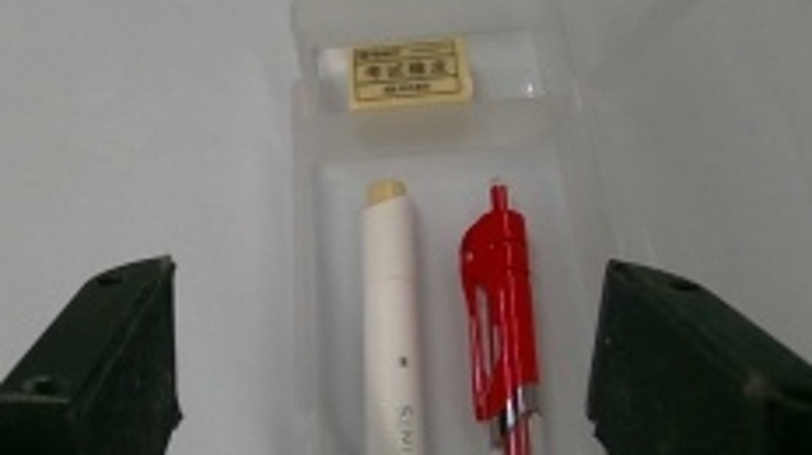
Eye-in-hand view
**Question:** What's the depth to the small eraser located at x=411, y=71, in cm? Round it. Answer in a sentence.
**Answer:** The small eraser located at x=411, y=71 sits about 20 cm away.

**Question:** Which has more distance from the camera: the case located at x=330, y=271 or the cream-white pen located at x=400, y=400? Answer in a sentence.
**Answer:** The case is farther.

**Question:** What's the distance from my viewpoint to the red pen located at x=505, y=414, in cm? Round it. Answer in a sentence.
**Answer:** The red pen located at x=505, y=414 sits about 16 cm away.

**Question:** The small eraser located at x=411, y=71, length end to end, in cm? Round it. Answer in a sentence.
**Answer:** I'd say 3 cm.

